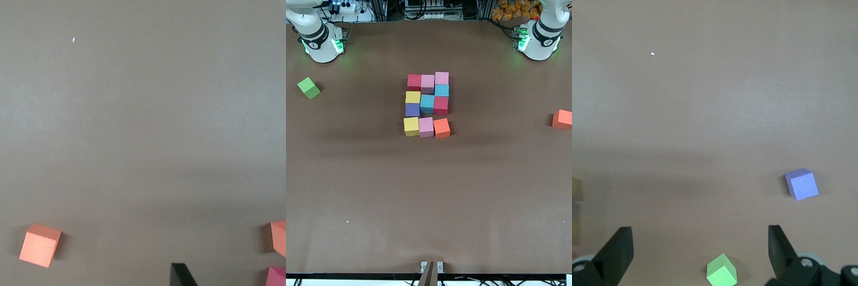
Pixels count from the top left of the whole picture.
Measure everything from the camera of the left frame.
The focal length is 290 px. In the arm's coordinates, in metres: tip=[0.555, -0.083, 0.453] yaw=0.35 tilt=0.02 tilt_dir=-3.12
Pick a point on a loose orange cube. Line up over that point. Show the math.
Loose orange cube: pixel (40, 244)
Going straight down, the gripper lands at: (102, 179)
Error right in the image: about -0.125 m
Error up in the image: about -0.124 m
Image right, in the arm's axes = (cos(yaw), sin(yaw)) = (cos(0.35), sin(0.35)) = (0.939, 0.343)
Image up, in the arm's axes = (-sin(yaw), cos(yaw)) = (-0.343, 0.939)
Move = error right * image right + error up * image up = -0.125 * (0.939, 0.343) + (-0.124) * (-0.343, 0.939) = (-0.075, -0.159) m
Goal = tip + move = (0.555, -0.083) + (-0.075, -0.159) = (0.480, -0.242) m
Length of the move = sqrt((-0.075)^2 + (-0.159)^2) = 0.176 m
Already lined up (within 0.02 m)? 0.176 >= 0.02, so no
